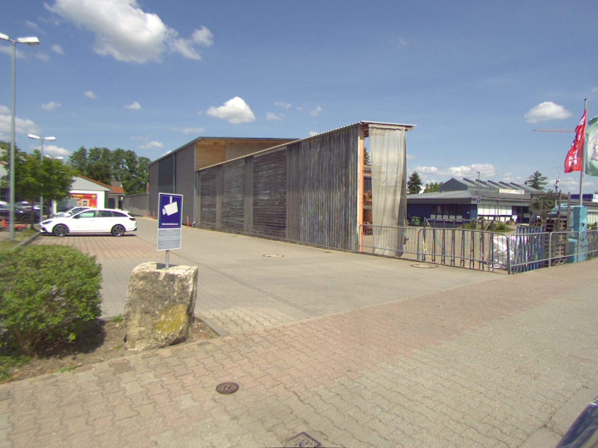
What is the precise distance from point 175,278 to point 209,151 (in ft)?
89.9

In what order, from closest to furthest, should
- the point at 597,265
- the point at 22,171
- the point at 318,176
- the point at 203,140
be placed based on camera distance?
the point at 597,265 < the point at 318,176 < the point at 22,171 < the point at 203,140

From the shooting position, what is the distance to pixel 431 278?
333 inches

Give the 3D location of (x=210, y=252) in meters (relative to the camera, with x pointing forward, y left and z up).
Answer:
(13.45, 3.19, -0.98)

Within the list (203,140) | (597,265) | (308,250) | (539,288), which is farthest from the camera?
(203,140)

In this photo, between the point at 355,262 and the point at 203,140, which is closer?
the point at 355,262

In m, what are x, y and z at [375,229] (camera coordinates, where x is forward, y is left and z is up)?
(14.30, -2.97, -0.19)

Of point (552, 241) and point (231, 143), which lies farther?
point (231, 143)

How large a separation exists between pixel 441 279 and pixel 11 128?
50.7 feet

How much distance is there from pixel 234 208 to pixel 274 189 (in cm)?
604

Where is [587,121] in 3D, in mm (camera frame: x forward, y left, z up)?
(21110, -16658, 5677)

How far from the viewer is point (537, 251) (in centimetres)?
1244

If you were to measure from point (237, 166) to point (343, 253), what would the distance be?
13419 millimetres

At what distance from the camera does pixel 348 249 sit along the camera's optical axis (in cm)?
1484

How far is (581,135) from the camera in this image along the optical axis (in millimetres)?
21250

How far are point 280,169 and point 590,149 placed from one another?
18.8m

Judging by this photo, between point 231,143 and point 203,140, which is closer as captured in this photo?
point 203,140

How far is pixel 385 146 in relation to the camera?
14659 millimetres

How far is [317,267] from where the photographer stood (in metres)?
10.1

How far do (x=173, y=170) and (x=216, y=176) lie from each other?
13.1 metres

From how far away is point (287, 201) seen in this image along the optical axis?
19.3 m

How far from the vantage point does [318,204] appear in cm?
1688

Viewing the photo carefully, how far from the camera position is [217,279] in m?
7.99
